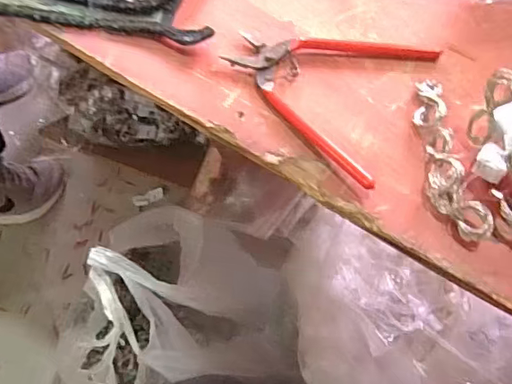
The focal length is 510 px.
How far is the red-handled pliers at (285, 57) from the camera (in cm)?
36.0
